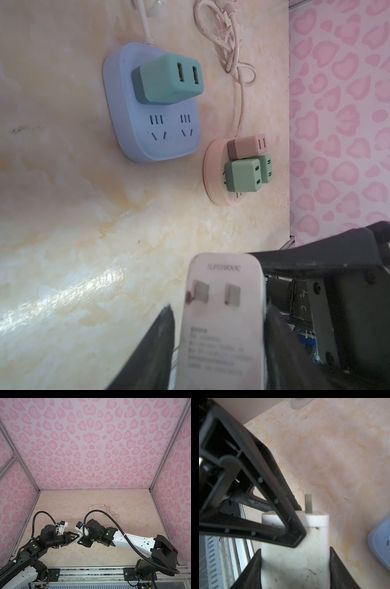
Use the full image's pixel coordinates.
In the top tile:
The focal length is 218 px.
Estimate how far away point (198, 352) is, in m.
0.077
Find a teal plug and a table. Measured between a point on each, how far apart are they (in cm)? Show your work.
Teal plug: pixel (168, 79), depth ≈ 16.3 cm
Table: pixel (15, 236), depth ≈ 14.6 cm
Gap across the image ≈ 14.5 cm
Depth gap = 16.3 - 14.6 = 1.7 cm
Straight-line distance = √(gap across the image² + depth gap²) = √(14.5² + 1.7²) = 14.6 cm
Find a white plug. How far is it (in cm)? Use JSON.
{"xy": [222, 320], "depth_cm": 7.9}
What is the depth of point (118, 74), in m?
0.178
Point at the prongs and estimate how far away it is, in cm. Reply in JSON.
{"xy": [233, 294], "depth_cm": 8.2}
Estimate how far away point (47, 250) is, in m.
0.160
